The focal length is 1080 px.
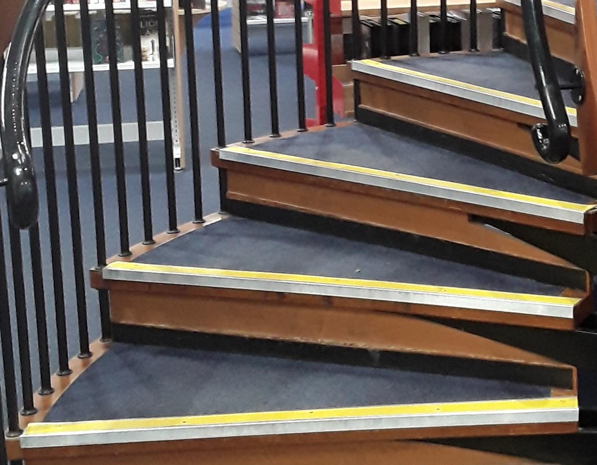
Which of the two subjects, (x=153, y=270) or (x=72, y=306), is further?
(x=72, y=306)

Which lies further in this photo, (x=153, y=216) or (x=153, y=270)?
(x=153, y=216)

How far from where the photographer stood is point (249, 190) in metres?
2.79

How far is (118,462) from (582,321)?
98cm

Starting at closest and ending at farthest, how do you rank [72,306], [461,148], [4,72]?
[4,72] → [461,148] → [72,306]

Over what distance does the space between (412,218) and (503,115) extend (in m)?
0.33

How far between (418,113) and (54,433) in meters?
1.26

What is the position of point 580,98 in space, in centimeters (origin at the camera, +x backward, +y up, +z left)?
(-195, 25, -51)

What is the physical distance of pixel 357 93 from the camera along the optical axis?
3014 millimetres

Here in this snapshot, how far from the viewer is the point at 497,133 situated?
2.57m

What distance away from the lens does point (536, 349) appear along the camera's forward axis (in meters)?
2.20

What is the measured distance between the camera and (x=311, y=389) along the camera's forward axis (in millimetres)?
2224

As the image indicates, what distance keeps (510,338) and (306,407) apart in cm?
45

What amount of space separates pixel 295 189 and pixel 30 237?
73cm

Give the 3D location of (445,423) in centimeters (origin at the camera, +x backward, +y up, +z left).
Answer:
(-210, -37, -29)

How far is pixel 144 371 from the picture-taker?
2.36 meters

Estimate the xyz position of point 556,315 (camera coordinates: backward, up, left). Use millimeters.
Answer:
(-2155, -168, -522)

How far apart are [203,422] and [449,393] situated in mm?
502

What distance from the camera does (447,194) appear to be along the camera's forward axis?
2.39m

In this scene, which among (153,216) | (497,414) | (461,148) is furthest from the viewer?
(153,216)

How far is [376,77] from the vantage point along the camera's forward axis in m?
2.90

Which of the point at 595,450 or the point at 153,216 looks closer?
the point at 595,450

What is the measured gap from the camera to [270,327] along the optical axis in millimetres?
2388
